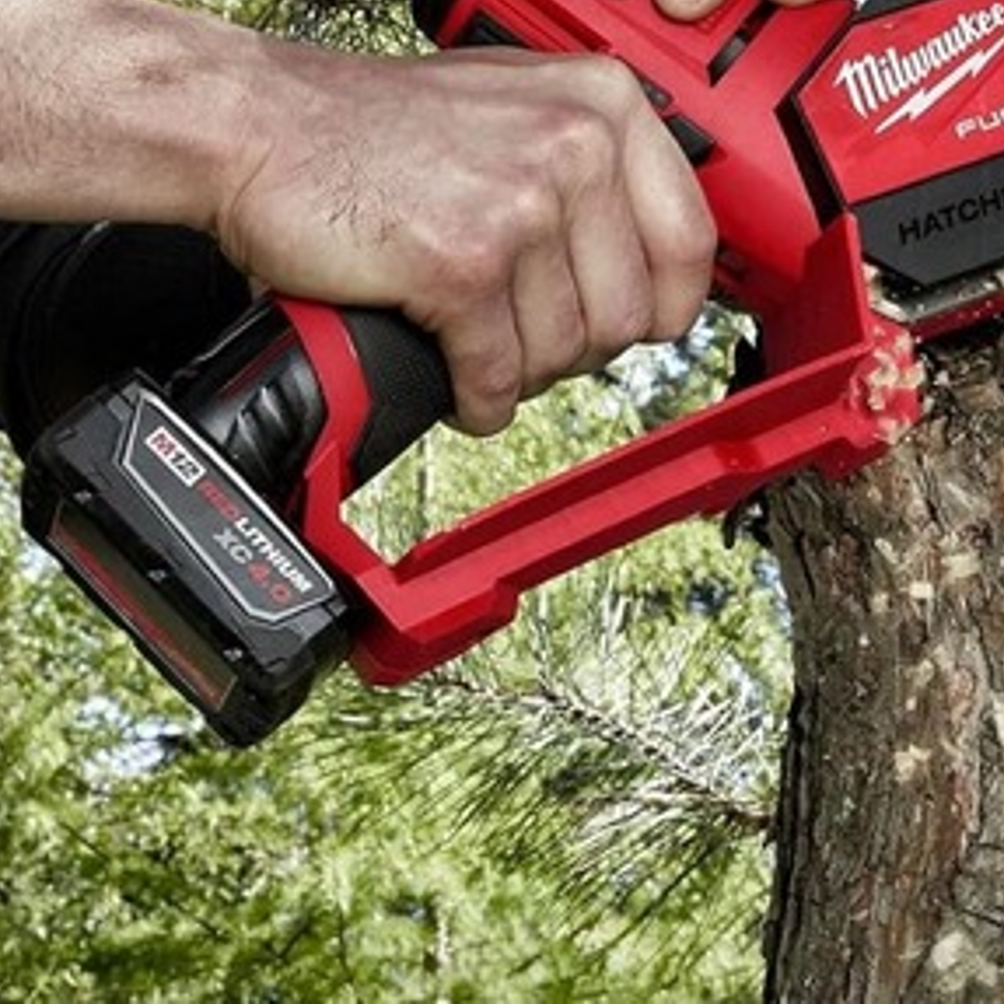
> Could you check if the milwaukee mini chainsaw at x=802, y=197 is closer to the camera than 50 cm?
no
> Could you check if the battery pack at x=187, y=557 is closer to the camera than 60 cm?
no
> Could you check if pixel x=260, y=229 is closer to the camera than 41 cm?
no
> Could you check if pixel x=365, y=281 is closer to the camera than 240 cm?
yes
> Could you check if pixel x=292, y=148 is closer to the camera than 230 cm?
yes
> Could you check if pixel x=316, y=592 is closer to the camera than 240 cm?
yes
